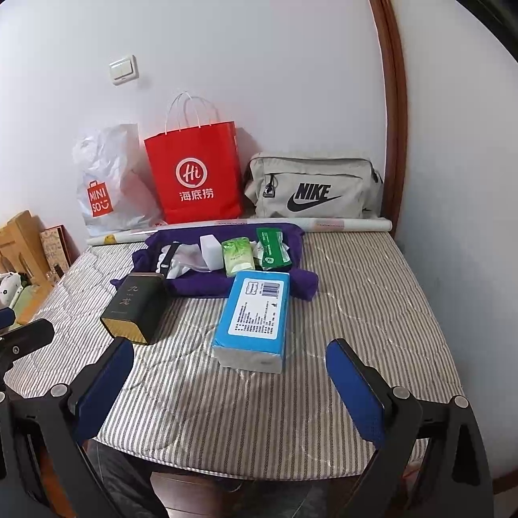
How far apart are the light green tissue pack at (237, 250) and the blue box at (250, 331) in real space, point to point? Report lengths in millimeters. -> 195mm.
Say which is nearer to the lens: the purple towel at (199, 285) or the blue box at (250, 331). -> The blue box.
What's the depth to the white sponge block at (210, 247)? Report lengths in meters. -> 0.477m.
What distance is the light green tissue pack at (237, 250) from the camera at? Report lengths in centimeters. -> 46.8cm.
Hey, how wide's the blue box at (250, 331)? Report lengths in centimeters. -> 9.1cm.
